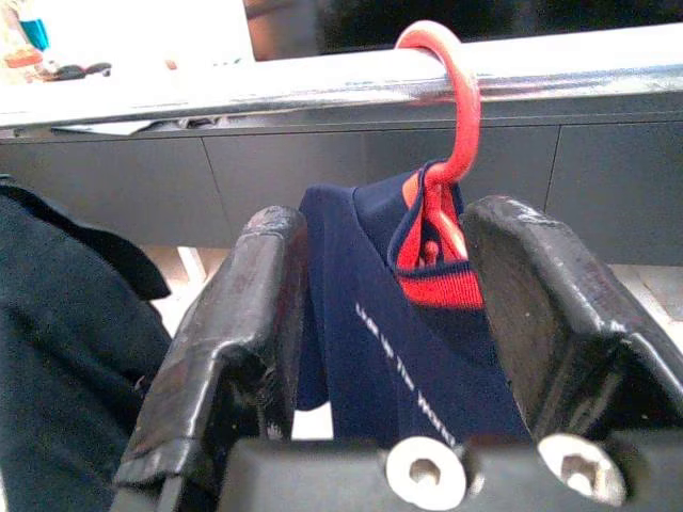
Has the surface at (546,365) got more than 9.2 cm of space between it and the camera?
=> No.
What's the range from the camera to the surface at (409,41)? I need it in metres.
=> Approximately 0.139 m.
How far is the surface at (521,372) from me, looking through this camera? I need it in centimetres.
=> Approximately 7.7 cm.
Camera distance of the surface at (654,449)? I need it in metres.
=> Approximately 0.054 m.
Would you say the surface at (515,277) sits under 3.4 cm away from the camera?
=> No.
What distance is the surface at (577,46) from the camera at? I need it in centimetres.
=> Approximately 12.0 cm.
